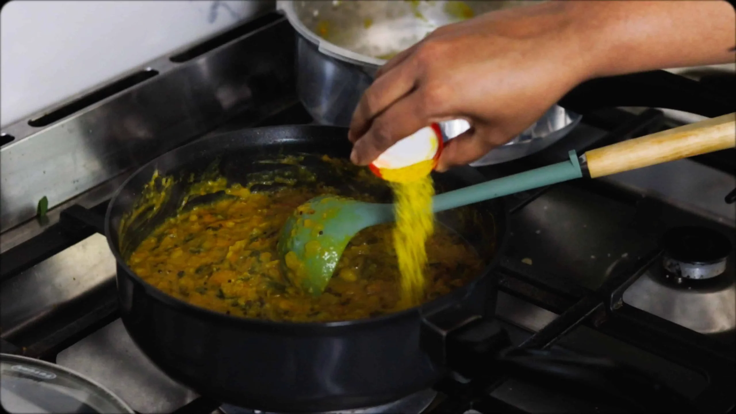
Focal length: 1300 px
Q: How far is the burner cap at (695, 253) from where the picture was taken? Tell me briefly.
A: It's about 97.6 cm away.
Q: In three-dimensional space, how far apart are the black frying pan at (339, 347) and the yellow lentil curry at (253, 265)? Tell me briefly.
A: Best guess: 18.2 cm.
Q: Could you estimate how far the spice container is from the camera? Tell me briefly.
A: I'd estimate 89.2 cm.
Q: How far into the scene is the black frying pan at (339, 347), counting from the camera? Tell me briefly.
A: It's roughly 78.8 cm from the lens.
